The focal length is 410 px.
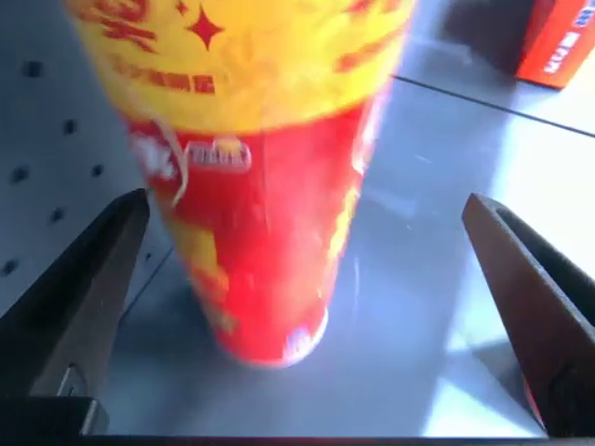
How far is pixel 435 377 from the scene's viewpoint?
0.700 ft

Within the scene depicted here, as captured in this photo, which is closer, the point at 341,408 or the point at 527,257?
the point at 527,257

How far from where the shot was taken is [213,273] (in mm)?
104

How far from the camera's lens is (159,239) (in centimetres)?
22.5

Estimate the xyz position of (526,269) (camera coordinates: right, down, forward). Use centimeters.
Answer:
(5.2, 1.1, 9.6)

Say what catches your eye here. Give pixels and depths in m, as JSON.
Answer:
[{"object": "red yellow canister", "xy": [248, 186], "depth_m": 0.073}]

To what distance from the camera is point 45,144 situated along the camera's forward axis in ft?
0.421

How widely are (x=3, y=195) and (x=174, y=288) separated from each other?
0.120 meters

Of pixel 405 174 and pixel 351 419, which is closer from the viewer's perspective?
pixel 351 419

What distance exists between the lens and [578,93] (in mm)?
344

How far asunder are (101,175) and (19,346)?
104 millimetres

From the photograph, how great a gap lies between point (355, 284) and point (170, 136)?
0.613 feet

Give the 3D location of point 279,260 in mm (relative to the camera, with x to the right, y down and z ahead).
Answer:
(-5, 9, 99)

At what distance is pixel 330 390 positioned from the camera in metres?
0.206

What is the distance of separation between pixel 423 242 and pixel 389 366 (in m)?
0.081

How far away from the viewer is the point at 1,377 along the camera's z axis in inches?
2.47

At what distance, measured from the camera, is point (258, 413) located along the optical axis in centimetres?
19.8

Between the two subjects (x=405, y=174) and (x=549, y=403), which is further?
(x=405, y=174)
